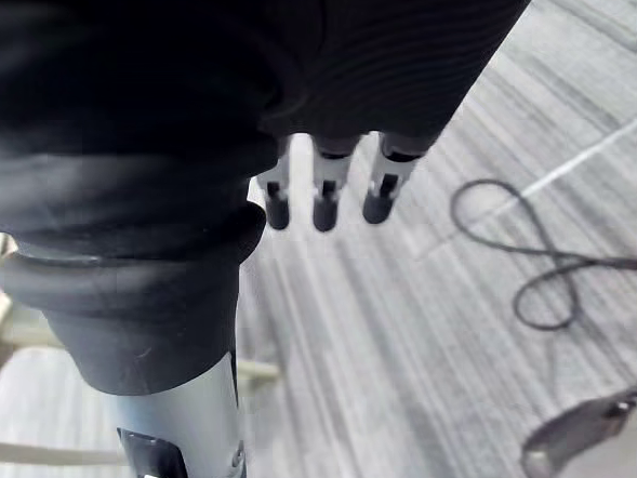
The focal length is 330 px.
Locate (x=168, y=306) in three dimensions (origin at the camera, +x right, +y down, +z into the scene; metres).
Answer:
(-0.027, 0.012, 0.058)

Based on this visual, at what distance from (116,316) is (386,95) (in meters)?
0.077

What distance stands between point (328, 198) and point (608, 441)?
373 mm

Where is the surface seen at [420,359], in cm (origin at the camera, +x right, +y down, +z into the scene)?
(14.3, 17.1, 45.5)

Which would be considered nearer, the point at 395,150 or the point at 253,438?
the point at 395,150

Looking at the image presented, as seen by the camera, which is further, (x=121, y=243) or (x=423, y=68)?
(x=423, y=68)

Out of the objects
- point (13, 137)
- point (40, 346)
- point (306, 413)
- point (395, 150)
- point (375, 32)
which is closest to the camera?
point (13, 137)

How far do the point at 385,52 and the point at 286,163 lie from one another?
0.277ft

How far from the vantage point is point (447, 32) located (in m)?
0.067

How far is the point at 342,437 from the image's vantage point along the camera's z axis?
495 millimetres

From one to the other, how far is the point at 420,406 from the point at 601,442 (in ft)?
0.630

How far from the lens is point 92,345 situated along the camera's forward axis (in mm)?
59

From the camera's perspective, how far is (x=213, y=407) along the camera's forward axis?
0.076 meters

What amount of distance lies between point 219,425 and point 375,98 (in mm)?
91

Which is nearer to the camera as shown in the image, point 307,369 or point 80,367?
point 80,367

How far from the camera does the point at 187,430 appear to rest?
7.4cm

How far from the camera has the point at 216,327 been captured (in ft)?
0.228

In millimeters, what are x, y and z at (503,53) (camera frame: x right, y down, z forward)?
(282, -283, 515)

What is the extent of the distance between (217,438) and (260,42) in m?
0.087

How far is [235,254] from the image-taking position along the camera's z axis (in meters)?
0.065

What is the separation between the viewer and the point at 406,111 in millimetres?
94

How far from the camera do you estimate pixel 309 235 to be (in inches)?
26.34

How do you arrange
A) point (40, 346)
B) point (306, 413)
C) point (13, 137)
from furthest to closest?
point (306, 413) → point (40, 346) → point (13, 137)
